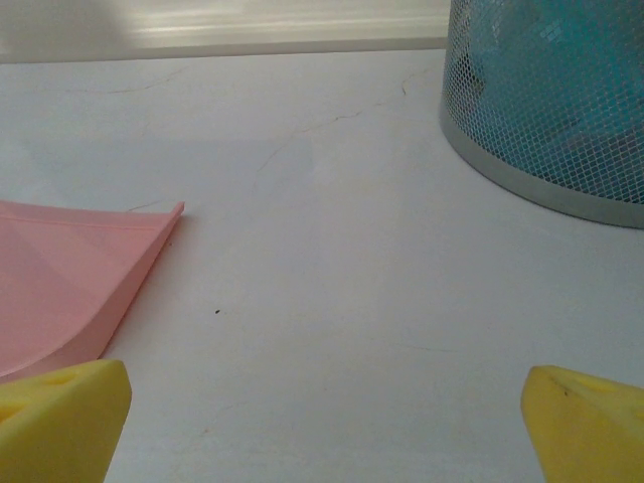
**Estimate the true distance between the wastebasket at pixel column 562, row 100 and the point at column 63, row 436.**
21.9 centimeters

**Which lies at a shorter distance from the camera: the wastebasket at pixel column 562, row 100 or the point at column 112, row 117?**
The wastebasket at pixel column 562, row 100

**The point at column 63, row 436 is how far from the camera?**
7.3 centimeters

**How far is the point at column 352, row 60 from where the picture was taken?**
36.5 centimeters

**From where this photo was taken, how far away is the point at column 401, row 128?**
28.8 centimeters

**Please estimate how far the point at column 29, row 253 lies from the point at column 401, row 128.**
25.5 centimeters

